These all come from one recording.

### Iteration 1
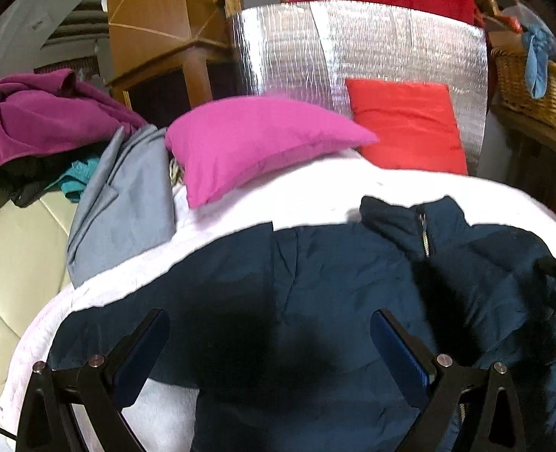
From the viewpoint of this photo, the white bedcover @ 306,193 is 45.7 cm away.
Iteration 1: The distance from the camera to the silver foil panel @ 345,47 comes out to 65.0 cm.

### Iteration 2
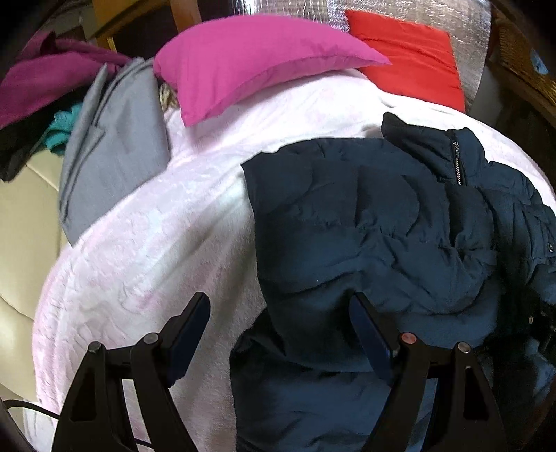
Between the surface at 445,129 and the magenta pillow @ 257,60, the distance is 37.6 cm.
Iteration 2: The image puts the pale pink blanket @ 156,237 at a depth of 22.8 cm.

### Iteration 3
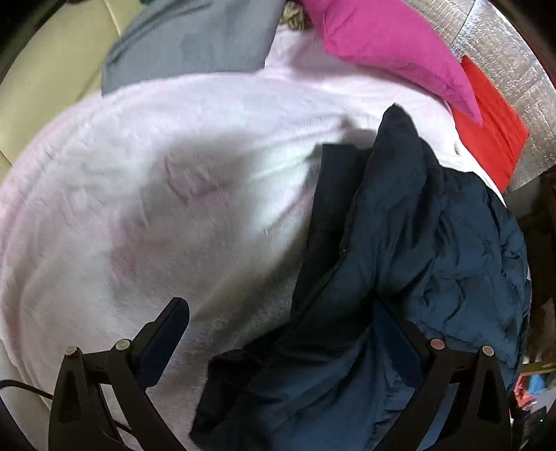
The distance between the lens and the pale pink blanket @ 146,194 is 15.5 cm.
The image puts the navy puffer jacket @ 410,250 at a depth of 11.6 cm.
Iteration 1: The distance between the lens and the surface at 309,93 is 78.6 cm.

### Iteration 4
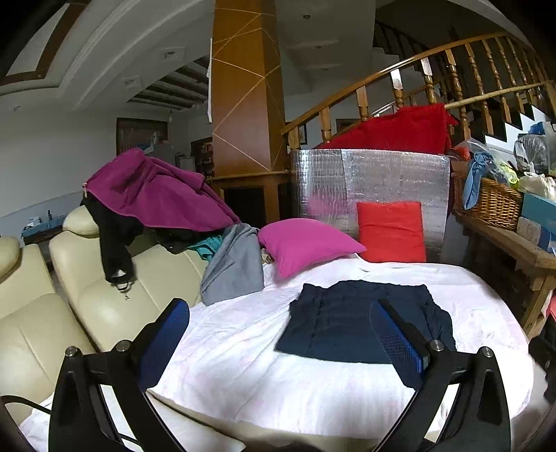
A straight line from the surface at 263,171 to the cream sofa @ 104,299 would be 98.7 cm long.
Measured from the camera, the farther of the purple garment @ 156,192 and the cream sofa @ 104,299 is the purple garment.
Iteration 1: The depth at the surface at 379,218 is 31.6 cm.
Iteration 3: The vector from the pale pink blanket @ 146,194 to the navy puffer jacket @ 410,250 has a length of 20.4 cm.
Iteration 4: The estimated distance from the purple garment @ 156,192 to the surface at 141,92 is 418.4 cm.
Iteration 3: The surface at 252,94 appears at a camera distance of 23.6 cm.
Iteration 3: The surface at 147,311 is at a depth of 12.6 cm.
